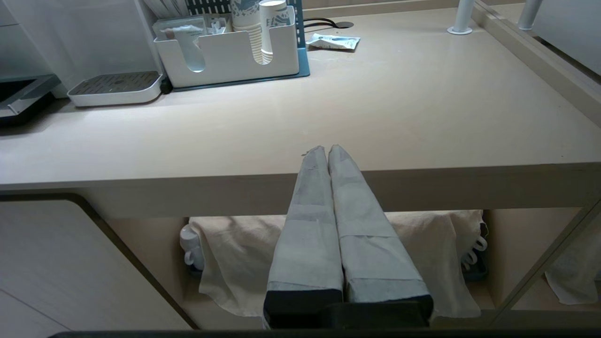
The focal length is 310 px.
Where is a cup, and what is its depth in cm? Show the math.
Position in the image: (274, 15)
Opposite edges: (261, 26), (288, 25)
Size in pixels = sqrt((288 - 261)^2 + (26 - 25)^2) = 27 px
True size: about 5.3 cm
Distance = focal length * true size / size in pixels = 310 * 5.3 / 27 = 60.9 cm
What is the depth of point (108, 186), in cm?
48.4
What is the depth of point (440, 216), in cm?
70.6
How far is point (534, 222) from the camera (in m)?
0.60
